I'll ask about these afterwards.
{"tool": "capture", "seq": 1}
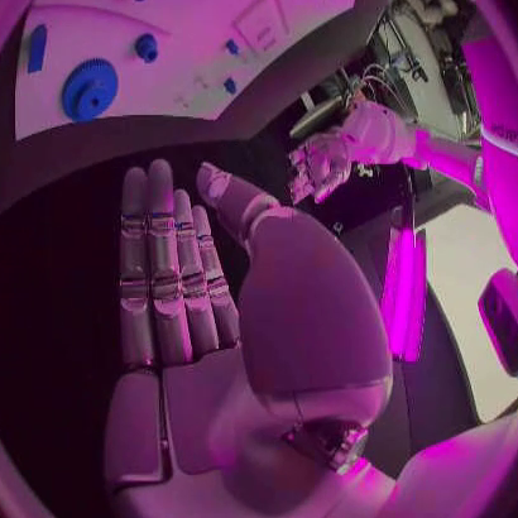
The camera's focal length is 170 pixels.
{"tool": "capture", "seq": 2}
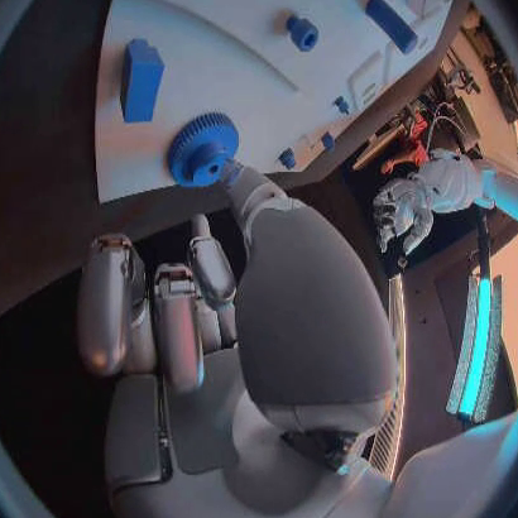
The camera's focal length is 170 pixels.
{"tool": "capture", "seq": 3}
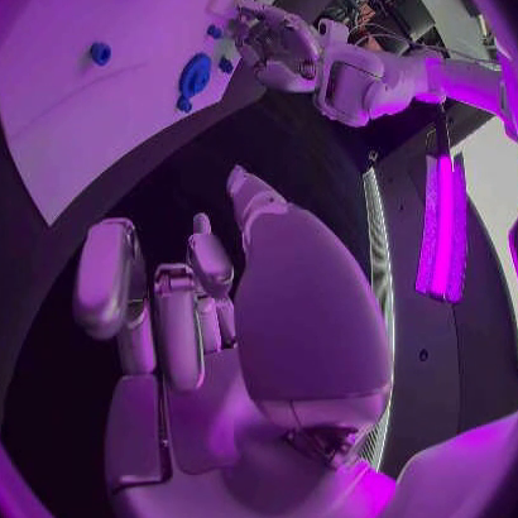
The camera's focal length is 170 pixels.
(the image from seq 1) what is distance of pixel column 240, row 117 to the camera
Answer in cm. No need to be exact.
roughly 47 cm

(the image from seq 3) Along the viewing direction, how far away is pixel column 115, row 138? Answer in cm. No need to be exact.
roughly 14 cm

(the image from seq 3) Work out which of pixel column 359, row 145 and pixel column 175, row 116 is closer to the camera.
pixel column 175, row 116

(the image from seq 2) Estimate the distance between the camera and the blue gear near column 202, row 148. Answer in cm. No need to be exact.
roughly 11 cm

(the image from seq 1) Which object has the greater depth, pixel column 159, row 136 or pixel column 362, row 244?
pixel column 362, row 244

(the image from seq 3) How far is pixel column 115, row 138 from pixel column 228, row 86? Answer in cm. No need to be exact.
roughly 30 cm

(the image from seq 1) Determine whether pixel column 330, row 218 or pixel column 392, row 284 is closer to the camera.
pixel column 392, row 284

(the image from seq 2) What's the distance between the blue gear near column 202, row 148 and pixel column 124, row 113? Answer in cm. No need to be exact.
roughly 7 cm

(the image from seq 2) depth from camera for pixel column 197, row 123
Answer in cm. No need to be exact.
roughly 10 cm

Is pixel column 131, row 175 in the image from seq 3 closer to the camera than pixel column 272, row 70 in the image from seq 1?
yes

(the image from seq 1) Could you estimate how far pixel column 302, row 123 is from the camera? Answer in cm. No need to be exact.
roughly 144 cm

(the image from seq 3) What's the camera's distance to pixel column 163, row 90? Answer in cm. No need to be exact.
roughly 16 cm

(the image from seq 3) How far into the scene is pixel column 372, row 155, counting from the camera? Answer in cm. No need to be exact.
roughly 224 cm

